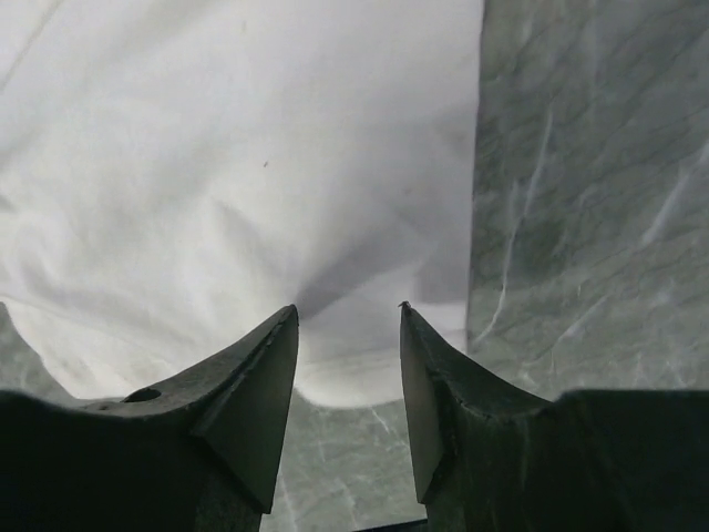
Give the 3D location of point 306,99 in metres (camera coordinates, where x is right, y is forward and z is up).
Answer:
(-0.017, 0.126, 0.048)

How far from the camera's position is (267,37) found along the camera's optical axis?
0.118m

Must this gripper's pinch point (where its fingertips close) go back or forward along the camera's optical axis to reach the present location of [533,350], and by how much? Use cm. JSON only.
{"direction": "forward", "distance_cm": 2.2}

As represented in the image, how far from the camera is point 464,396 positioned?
0.075 m

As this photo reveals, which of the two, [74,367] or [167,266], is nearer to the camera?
[167,266]

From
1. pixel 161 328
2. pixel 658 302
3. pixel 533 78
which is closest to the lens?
pixel 533 78

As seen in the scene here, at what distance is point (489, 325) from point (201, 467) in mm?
125

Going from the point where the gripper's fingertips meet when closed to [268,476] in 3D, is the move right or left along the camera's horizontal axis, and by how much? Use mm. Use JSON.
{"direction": "left", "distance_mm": 18}

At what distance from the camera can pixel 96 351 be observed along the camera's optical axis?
0.617 feet

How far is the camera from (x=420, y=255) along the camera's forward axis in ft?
0.496

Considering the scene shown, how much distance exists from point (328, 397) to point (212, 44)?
143 millimetres

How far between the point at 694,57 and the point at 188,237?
160 millimetres

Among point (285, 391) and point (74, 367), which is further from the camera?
point (74, 367)

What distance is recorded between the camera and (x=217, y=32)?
0.386 feet

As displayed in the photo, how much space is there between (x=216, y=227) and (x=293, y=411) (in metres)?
0.097

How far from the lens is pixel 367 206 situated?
14.3 centimetres

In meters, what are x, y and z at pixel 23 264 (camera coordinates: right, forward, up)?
(-0.130, 0.165, 0.000)

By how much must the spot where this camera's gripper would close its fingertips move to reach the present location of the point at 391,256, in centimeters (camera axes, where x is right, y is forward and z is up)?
(1.5, 0.3, 2.1)

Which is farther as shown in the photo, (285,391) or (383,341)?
(383,341)

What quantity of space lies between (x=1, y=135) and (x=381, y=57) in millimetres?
123

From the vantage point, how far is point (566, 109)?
4.82 inches

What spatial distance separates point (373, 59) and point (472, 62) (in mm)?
27

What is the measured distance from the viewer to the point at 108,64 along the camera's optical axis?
124 millimetres

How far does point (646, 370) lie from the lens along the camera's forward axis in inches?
6.82

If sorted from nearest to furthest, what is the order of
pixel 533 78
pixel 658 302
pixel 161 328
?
1. pixel 533 78
2. pixel 658 302
3. pixel 161 328

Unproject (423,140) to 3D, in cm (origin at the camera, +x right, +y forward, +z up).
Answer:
(1.8, 13.0, 3.7)

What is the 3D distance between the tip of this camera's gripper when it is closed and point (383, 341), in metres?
0.031
